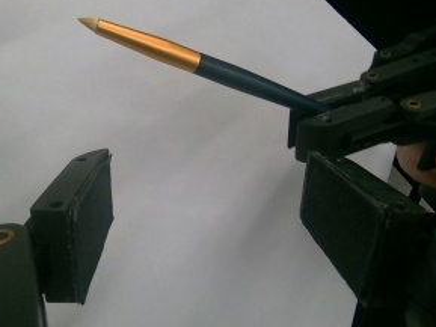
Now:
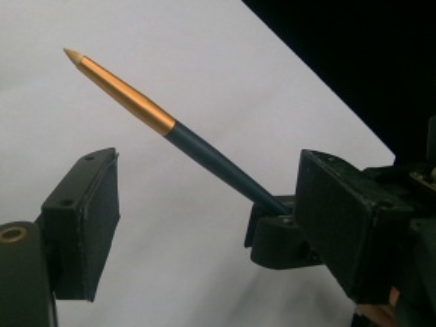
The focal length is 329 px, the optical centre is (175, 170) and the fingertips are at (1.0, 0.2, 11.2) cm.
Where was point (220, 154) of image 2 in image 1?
[254, 71]
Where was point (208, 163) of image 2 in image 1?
[241, 85]
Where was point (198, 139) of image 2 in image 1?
[227, 65]
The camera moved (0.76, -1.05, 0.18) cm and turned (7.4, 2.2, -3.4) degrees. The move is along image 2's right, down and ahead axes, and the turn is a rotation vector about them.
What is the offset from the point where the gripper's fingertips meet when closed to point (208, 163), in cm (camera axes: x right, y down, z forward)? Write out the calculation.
Same point in image 1: (241, 85)
Lens distortion: small
With the camera's turn undone = (241, 85) rotated by (-7.4, -2.2, 3.4) degrees = (230, 133)
Parallax in y = 133 - 163 = -30 px
Pixels from centre = 133 - 170 = -37 px
Depth = (focal length · move down - pixels from centre · move ahead) / parallax = (329 · (-1.05) - (-37) · 0.18) / (-30) = (-345.45 - (-6.66)) / (-30) = -338.79 / (-30) = 11.3 cm
Right of the camera = (x - centre x) · depth / focal length = (208 - 175) · 11.3 / 329 = 1.1 cm
Down from the camera = (y - centre y) · depth / focal length = (163 - 170) · 11.3 / 329 = -0.2 cm
From the fingertips = (right, down, depth) - fingertips = (1.1, -0.2, 11.3) - (1.0, 0.2, 11.2) = (0.1, -0.4, 0.1) cm
Is that point where the fingertips would close? yes
